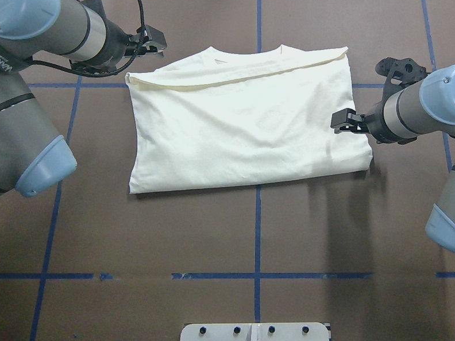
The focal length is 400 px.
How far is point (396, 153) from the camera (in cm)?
84.9
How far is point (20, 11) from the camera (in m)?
0.411
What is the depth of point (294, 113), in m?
0.860
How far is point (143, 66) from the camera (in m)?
0.912
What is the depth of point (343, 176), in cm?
82.6
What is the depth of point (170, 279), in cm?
75.7
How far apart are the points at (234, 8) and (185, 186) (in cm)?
45.3
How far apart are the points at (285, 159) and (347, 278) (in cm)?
25.5
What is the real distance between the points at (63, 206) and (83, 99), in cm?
23.9
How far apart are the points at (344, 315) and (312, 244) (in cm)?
13.6
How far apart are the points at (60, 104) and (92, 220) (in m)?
0.274
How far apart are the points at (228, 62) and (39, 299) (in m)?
0.591
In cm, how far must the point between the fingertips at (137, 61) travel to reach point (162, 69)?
17.0
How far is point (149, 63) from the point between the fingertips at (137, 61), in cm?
19.2
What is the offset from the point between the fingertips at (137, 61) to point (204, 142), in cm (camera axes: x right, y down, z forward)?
10.7, 15.1, 10.3
